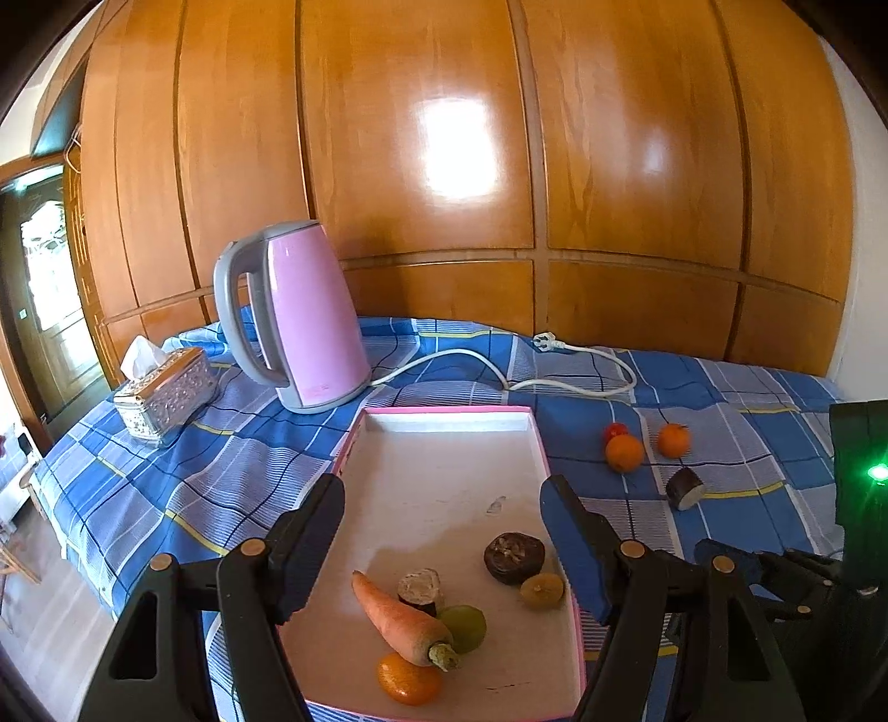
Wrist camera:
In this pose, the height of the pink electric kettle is 22 centimetres.
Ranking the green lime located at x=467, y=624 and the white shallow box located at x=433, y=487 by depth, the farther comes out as the white shallow box.
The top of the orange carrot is 7 centimetres above the table.
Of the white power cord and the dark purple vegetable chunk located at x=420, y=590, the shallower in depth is the dark purple vegetable chunk.
